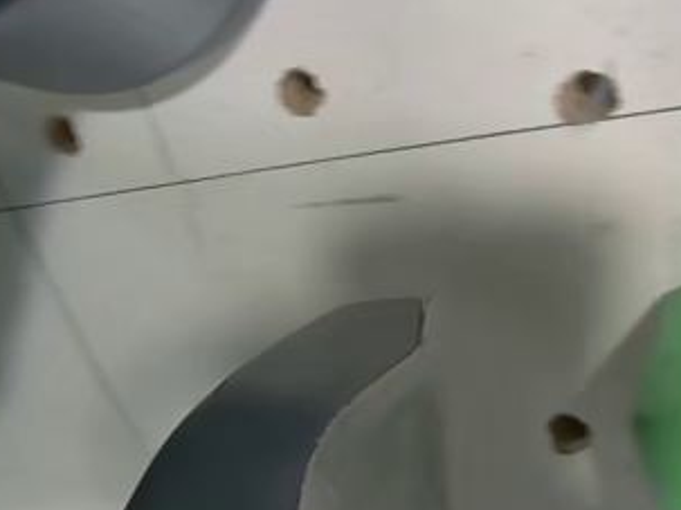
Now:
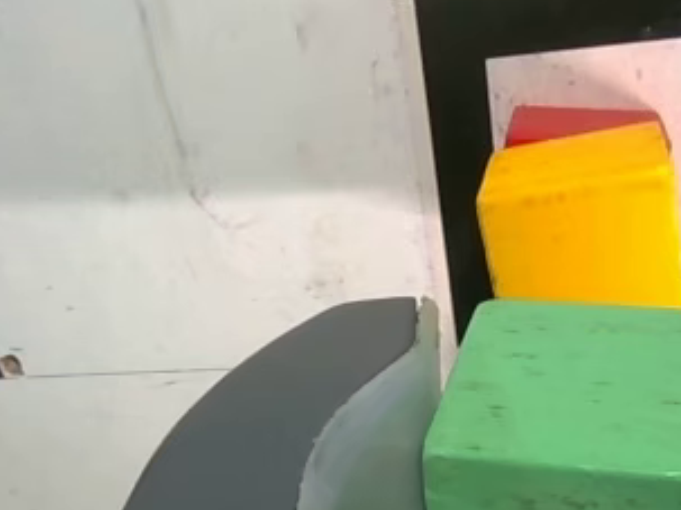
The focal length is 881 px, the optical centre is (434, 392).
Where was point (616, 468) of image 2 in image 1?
moved
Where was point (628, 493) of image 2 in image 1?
moved
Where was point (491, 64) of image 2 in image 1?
out of view
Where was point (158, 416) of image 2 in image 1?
out of view
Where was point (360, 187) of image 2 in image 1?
out of view
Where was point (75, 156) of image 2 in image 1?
out of view
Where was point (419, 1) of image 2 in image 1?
out of view
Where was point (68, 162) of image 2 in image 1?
out of view
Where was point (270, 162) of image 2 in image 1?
out of view
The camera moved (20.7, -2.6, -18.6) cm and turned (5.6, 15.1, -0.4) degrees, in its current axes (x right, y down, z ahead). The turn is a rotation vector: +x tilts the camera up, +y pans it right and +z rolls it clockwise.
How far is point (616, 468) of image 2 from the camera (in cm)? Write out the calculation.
Match in image 1: it moved, so can't triangulate
Estimated depth ~ 9.9 cm
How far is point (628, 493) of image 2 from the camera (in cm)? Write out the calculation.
Match in image 1: it moved, so can't triangulate
Estimated depth ~ 10.0 cm
